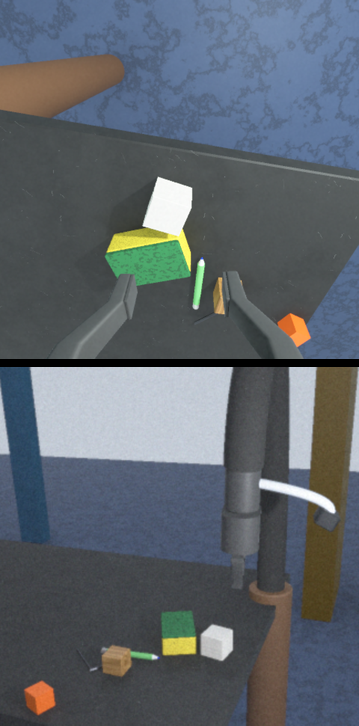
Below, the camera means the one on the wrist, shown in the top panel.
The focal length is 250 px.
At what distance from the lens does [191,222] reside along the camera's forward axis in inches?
12.03

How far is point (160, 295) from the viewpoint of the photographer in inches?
14.78

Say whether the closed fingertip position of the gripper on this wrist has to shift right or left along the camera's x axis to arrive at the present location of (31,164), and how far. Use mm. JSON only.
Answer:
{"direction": "left", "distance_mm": 160}

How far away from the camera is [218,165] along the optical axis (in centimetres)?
26.7

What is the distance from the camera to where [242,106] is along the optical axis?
2.705ft

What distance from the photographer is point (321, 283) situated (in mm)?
347

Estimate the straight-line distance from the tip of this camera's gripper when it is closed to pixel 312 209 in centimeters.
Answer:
21.7

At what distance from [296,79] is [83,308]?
83.1cm

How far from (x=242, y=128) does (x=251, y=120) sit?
3.9 centimetres

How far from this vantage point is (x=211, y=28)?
72.6 cm

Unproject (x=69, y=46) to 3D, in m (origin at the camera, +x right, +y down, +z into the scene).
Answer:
(-0.328, -0.403, 0.777)

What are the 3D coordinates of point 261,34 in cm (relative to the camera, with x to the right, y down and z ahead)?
(24.6, -43.0, 72.3)

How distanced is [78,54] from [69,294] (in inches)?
27.60

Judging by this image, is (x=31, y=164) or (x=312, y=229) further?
(x=312, y=229)

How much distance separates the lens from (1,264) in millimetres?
358

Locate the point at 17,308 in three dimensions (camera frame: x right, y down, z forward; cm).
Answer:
(-25.0, 20.1, 40.5)

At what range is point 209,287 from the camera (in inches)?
14.21

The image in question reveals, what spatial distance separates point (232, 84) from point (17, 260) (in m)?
0.72

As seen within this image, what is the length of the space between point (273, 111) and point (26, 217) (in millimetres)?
772

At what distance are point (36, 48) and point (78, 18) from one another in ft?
0.54

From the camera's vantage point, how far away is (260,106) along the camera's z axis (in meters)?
0.82

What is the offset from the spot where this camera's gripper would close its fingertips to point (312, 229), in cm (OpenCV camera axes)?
(16.8, 0.5, 16.0)
